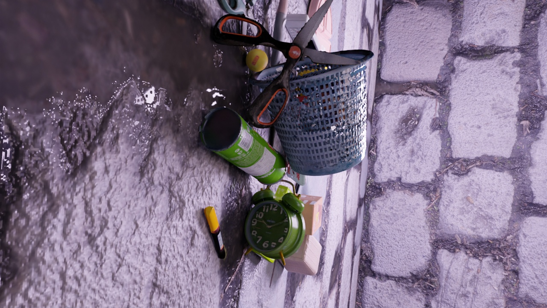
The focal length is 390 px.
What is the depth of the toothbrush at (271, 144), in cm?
86.7
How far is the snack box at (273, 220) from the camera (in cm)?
87.0
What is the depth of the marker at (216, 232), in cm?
64.8
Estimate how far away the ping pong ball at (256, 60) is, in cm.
70.9
